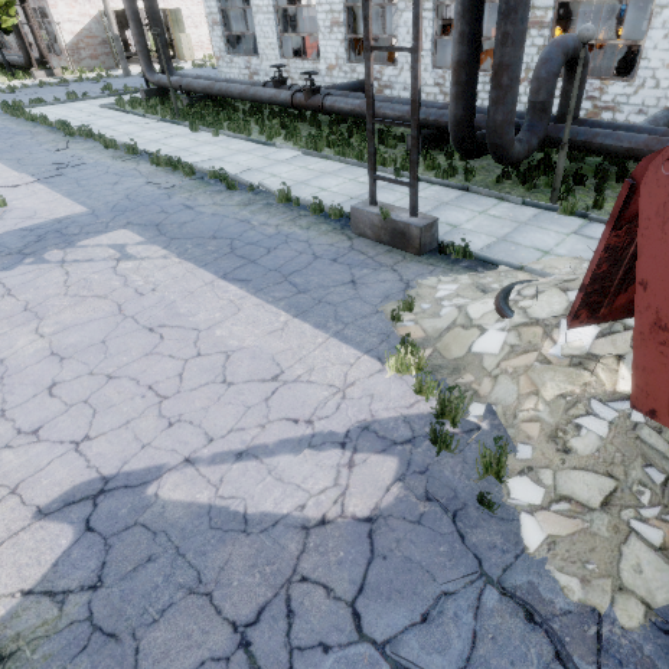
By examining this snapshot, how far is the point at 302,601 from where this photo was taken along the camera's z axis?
375 centimetres

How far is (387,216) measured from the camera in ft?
28.2

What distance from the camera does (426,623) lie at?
11.4 ft

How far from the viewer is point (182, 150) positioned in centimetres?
1604

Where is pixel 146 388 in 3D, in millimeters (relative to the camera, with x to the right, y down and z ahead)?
(-2323, 672, 6075)

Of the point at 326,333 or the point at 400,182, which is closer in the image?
the point at 326,333

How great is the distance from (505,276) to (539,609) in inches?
210

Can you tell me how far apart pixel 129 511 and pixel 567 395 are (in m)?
4.47

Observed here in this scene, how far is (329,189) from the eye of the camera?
11.9m

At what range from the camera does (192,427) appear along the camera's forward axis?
17.9 ft

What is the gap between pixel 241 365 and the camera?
6.29m

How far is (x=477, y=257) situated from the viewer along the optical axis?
8.19m

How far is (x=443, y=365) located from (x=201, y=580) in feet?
11.5

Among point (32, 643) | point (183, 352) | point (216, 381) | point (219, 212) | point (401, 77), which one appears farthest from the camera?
point (401, 77)

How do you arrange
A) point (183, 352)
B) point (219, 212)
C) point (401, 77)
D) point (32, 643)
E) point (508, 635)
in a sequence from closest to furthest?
point (508, 635) < point (32, 643) < point (183, 352) < point (219, 212) < point (401, 77)

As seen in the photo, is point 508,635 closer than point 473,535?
Yes

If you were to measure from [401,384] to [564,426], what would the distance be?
196cm

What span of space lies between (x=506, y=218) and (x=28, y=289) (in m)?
9.23

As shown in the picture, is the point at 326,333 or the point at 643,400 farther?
the point at 326,333

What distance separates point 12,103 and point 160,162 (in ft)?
52.2

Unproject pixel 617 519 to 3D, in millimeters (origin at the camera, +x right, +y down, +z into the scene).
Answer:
(2462, 1604, 3781)

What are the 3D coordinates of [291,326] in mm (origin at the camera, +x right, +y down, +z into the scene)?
(-597, -125, 6942)

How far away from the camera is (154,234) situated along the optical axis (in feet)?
33.4
